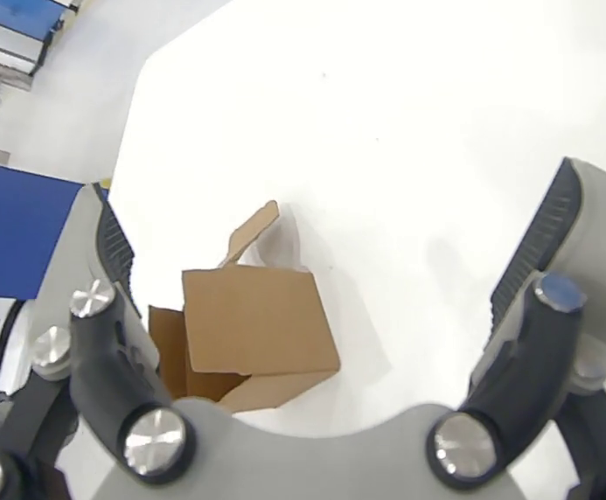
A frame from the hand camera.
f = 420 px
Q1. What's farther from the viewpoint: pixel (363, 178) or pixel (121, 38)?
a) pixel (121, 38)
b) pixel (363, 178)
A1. a

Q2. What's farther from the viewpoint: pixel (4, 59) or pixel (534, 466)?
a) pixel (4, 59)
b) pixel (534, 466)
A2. a

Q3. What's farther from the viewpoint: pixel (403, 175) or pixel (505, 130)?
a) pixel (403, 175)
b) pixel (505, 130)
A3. a

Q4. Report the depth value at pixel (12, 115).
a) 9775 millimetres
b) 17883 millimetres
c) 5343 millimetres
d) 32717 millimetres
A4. c

